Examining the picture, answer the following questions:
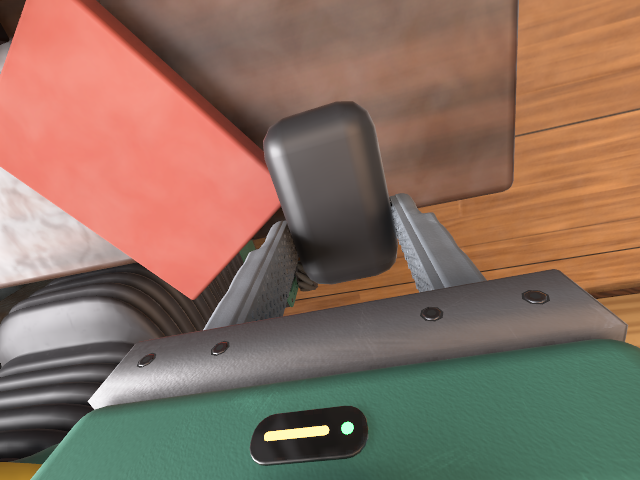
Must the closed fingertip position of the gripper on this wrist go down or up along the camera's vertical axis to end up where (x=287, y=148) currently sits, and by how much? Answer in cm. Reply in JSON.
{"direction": "up", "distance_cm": 3.5}

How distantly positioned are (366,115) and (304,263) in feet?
0.283

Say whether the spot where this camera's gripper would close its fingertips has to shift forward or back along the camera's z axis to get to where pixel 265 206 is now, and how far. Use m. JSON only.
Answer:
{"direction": "forward", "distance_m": 0.071}

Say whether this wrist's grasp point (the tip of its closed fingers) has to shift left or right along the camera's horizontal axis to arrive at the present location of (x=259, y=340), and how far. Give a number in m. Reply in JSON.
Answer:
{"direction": "left", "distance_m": 0.028}

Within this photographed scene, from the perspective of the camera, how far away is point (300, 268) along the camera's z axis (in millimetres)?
1105

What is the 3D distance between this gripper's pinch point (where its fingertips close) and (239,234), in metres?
0.120

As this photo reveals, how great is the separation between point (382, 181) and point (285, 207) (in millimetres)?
53

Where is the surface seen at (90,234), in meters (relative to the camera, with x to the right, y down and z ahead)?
(-0.240, -0.006, 0.316)

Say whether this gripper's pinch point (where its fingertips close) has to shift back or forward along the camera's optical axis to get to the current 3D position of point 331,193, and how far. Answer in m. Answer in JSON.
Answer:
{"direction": "back", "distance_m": 0.033}

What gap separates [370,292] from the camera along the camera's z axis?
123.4 centimetres

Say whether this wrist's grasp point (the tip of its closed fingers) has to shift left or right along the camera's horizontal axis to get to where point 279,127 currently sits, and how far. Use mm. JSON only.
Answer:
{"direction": "left", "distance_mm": 33}

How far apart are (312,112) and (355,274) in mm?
89

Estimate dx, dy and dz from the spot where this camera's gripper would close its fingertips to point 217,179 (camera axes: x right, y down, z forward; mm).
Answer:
(-98, -41, 63)

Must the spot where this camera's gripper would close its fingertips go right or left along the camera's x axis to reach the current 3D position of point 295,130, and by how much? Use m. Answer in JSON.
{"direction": "left", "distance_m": 0.025}

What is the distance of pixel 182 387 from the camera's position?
0.215 feet

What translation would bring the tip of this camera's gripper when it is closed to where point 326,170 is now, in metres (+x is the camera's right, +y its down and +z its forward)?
(-0.010, -0.025, -0.037)

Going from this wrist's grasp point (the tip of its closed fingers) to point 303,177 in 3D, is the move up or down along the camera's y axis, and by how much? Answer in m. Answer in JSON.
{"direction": "up", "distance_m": 0.022}

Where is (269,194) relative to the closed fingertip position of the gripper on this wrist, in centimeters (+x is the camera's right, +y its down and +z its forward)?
(-5.5, -2.9, 6.6)

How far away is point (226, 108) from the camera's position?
0.253m

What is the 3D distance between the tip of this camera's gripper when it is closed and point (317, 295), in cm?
110.1
